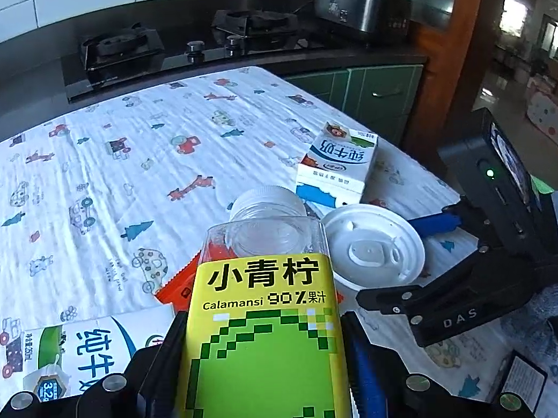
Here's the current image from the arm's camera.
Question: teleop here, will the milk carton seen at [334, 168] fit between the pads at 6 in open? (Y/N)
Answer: Y.

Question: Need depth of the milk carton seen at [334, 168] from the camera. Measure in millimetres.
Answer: 299 mm.

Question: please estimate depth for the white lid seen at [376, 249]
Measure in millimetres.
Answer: 283 mm.

